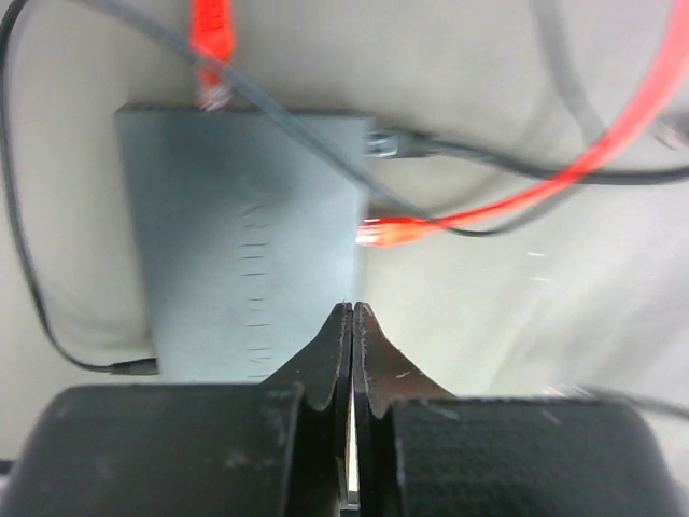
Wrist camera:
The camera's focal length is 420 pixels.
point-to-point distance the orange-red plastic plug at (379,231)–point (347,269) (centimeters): 2.6
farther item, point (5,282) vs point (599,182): point (599,182)
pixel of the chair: Not in view.
